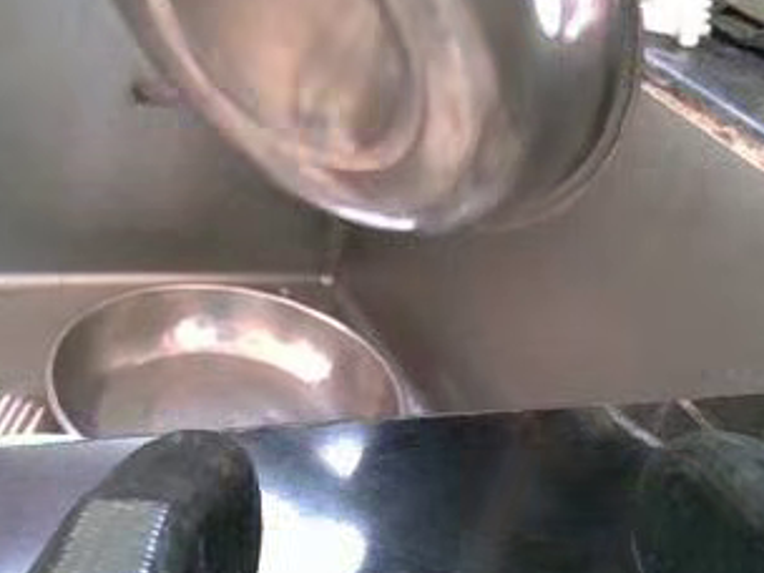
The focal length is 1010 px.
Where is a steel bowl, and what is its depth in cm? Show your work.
Location: (169, 358)
Endpoints: (49, 367), (370, 345)
Size in the image = sqrt((370 - 49)^2 + (367 - 345)^2) = 322 px
Actual size ≈ 16.8 cm
Depth = focal length * actual size / size in the image = 1010 * 16.8 / 322 = 52.7 cm
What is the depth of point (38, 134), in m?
0.518
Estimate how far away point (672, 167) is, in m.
0.402
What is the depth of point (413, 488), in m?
0.158
